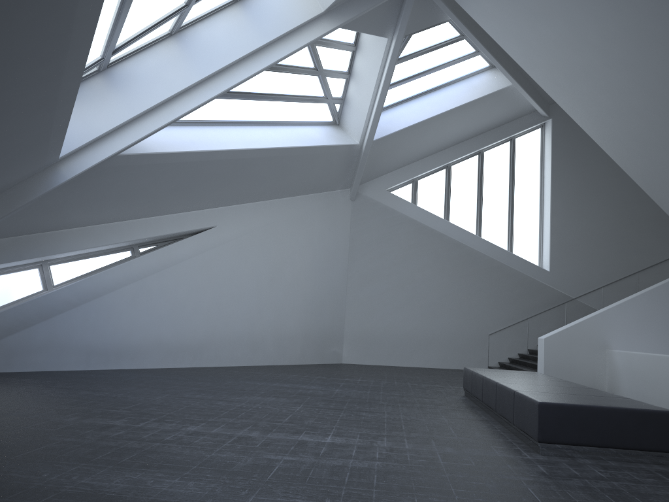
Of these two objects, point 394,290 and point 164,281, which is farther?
point 394,290

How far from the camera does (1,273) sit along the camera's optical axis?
11.6m

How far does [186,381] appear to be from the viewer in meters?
11.2

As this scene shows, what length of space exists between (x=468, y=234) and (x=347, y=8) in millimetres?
10238

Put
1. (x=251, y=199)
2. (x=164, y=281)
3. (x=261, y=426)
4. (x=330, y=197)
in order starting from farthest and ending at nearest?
(x=330, y=197), (x=251, y=199), (x=164, y=281), (x=261, y=426)

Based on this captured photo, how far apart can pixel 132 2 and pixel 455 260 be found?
47.7 ft

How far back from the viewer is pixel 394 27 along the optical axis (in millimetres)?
15152

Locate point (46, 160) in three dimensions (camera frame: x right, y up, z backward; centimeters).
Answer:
(-502, 158, -1010)

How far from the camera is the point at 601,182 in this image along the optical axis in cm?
2217

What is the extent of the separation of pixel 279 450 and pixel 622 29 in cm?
852

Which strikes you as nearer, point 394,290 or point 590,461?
point 590,461

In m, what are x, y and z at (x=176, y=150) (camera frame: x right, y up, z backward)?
(-3.52, 2.24, -12.94)

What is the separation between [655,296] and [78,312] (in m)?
14.0

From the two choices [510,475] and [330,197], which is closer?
[510,475]

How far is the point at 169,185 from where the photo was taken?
533 inches

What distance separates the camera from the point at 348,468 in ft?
17.0

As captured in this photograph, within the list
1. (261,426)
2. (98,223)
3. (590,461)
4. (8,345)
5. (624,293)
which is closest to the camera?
(590,461)

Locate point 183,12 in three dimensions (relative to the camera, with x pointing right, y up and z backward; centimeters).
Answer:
(-276, 435, -1058)

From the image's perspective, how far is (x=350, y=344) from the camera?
19585 mm

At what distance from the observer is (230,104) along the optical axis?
1465 cm

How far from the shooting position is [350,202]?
20095 millimetres

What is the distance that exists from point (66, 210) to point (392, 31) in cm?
920

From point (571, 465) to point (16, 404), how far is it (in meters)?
6.67
